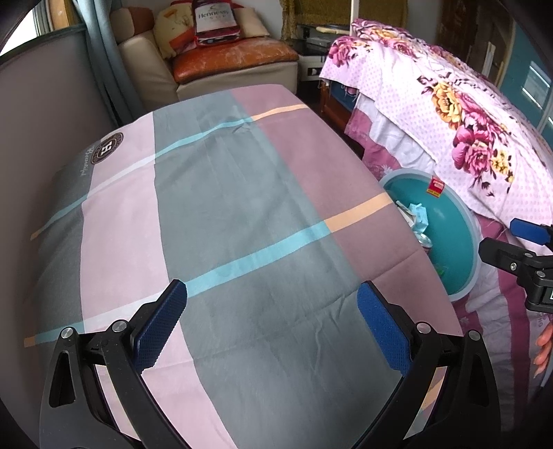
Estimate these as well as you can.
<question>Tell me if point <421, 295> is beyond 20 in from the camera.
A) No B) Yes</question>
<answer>A</answer>
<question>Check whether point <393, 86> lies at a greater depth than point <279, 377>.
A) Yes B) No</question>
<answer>A</answer>
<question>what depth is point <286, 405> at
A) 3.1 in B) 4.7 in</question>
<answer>B</answer>
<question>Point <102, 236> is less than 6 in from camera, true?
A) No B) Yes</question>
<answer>A</answer>
